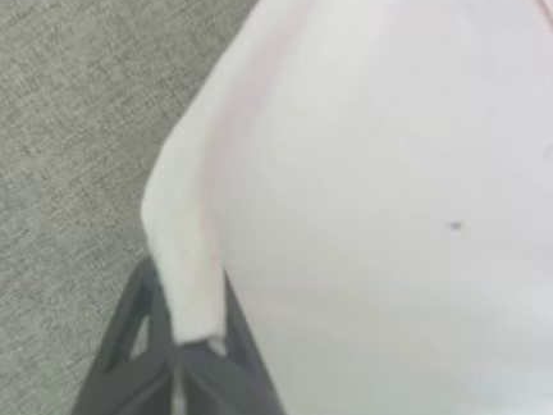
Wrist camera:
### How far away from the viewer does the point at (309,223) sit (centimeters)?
Approximately 14.0 cm.

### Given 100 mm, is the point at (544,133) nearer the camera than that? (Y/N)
N

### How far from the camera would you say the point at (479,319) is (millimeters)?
About 139 mm from the camera.

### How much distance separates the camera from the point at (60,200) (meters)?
I'd say 0.146 m.

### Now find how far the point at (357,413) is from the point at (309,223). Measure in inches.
My estimate is 1.8 in.

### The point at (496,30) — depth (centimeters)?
Its depth is about 14.7 cm.

